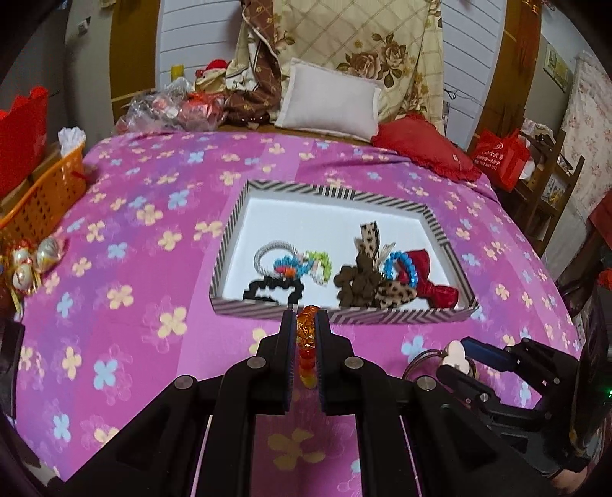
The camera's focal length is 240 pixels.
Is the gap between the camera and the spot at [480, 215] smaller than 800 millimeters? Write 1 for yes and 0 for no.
1
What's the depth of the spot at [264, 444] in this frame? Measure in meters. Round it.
0.15 meters
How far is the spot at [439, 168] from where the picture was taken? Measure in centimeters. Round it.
64 centimeters
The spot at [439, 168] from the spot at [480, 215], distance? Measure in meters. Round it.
0.22 meters
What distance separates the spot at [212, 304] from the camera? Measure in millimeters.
219 millimeters
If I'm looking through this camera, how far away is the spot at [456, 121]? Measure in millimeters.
944 millimeters
